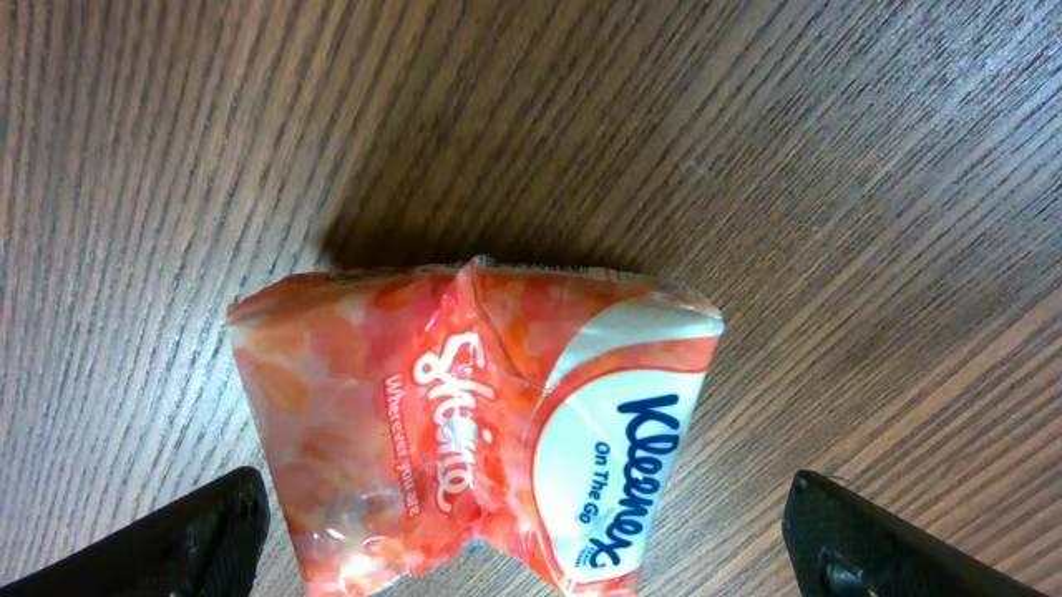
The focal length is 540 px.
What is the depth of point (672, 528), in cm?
13.4
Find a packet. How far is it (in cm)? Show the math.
Position in the image: (473, 392)
Edge pixels: (260, 428), (686, 426)
Size in pixels = sqrt((686 - 260)^2 + (428 - 426)^2) = 426 px
Physical size ≈ 6.0 cm
Distance from the camera = focal length * physical size / size in pixels = 540 * 6.0 / 426 = 7.6 cm
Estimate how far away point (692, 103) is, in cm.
8.8
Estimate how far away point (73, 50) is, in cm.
8.7
